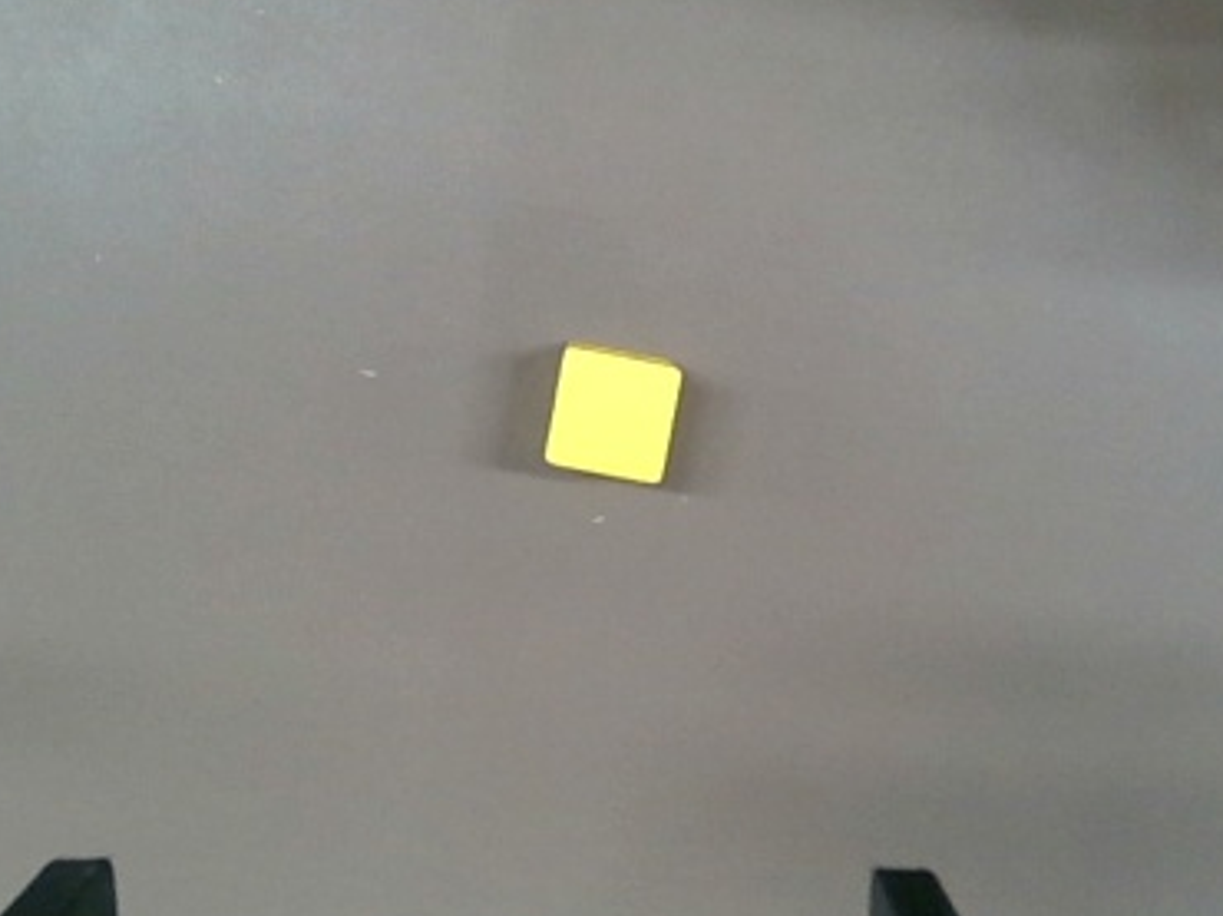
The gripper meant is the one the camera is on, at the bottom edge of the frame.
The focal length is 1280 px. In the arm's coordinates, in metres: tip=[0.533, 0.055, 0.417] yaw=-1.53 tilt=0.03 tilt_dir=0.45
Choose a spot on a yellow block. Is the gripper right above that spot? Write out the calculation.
Yellow block: at (616, 405)
Where the gripper would land: (567, 483)
Error right in the picture ≈ 0.022 m
Error up in the picture ≈ 0.038 m
Picture right, in the arm's axes = (cos(yaw), sin(yaw)) = (cos(-1.53), sin(-1.53)) = (0.041, -0.999)
Picture up, in the arm's axes = (-sin(yaw), cos(yaw)) = (0.999, 0.041)
Move = error right · picture right + error up · picture up = 0.022 · (0.041, -0.999) + 0.038 · (0.999, 0.041) = (0.039, -0.020) m
New position = tip + move = (0.533, 0.055) + (0.039, -0.020) = (0.572, 0.035) m
Length of the move = √(0.039² + (-0.020)²) = 0.044 m
Lined up (within 0.02 m)? 0.044 ≥ 0.02, so no
